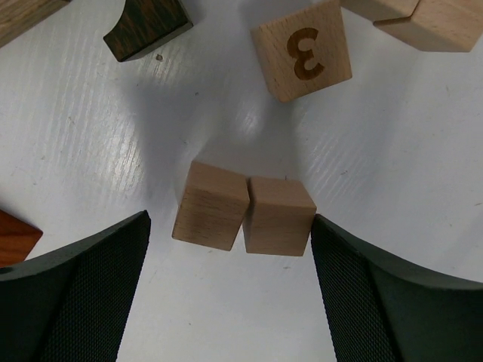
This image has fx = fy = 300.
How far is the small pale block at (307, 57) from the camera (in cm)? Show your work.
Real size ≈ 2.9 cm
Edges: (292, 14), (319, 89)
Size in the image = √((319 − 292)² + (89 − 14)²) = 80 px
Depth = focal length × real size / size in the image = 300 × 2.9 / 80 = 10.9 cm
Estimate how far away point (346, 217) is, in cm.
17.7
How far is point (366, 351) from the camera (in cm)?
8.3
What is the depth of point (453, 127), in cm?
15.7
